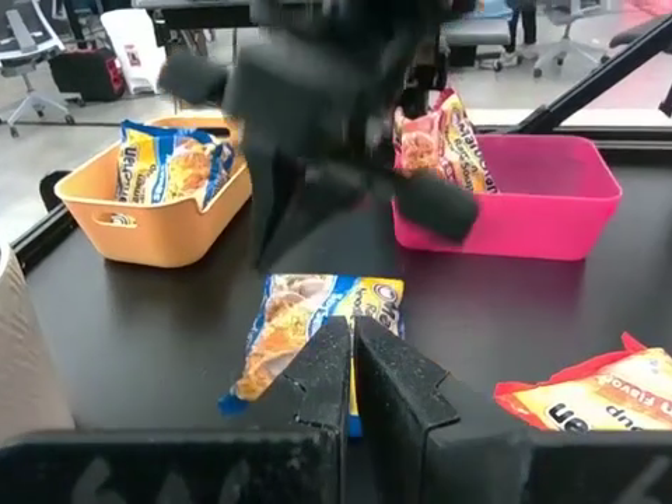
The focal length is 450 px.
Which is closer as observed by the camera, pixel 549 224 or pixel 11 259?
pixel 11 259

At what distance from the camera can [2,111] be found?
3639 mm

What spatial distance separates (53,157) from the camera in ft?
9.34

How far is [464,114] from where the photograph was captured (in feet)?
1.46

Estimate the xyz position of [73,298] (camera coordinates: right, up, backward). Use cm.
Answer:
(-23.7, -4.3, -39.4)

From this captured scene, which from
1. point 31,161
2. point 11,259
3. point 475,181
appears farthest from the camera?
point 31,161

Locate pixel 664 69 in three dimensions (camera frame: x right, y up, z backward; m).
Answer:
(1.553, 0.865, -2.235)

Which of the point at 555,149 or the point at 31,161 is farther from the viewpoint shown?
the point at 31,161

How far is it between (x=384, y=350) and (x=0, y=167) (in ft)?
11.47

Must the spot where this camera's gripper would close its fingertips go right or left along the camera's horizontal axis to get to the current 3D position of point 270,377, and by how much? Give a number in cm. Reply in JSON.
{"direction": "left", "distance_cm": 4.3}

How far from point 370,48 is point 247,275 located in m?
0.25

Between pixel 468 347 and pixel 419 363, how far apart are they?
10.58 inches

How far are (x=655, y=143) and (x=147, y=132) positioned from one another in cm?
57.9

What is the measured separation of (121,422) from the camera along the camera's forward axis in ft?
0.96

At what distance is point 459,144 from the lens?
1.425ft

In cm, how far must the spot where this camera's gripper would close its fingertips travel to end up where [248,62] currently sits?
12.1

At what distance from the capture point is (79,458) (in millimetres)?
34

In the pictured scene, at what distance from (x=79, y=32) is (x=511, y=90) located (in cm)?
328.6

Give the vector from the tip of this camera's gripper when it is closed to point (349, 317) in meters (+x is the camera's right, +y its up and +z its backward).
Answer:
(0.005, -0.024, -0.197)

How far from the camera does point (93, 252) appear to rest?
1.483 ft

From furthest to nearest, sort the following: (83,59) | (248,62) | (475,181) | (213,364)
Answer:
(83,59), (475,181), (213,364), (248,62)

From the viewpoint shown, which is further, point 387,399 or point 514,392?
point 514,392

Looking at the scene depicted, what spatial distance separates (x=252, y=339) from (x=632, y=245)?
34.6 centimetres

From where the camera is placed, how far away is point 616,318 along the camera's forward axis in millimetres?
349

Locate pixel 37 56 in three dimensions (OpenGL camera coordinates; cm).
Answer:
(-217.1, 141.9, -315.4)

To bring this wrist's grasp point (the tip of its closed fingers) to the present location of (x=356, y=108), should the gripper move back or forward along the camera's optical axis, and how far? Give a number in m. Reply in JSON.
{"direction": "forward", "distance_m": 0.064}

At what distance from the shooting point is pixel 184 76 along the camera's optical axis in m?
0.24
